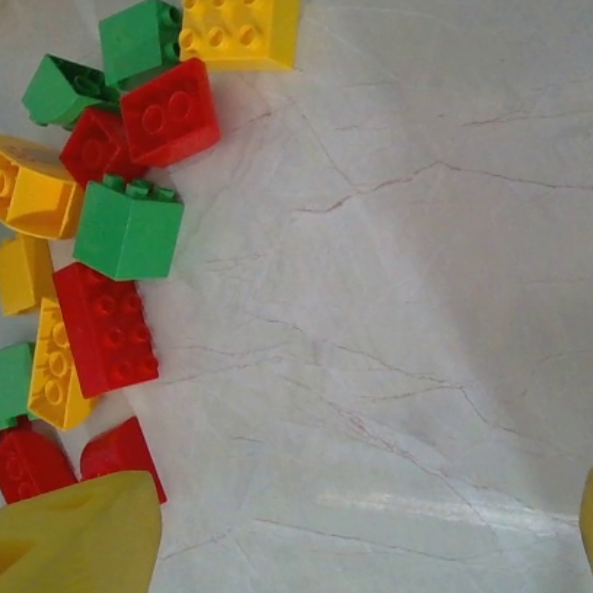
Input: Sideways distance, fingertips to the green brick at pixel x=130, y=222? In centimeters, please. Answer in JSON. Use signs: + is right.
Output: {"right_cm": -10}
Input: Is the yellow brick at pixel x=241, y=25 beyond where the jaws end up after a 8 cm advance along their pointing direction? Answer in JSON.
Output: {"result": true}
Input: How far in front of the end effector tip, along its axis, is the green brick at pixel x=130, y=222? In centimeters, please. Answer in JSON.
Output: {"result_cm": 17}
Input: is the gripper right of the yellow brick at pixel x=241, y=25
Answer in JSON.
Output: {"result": true}
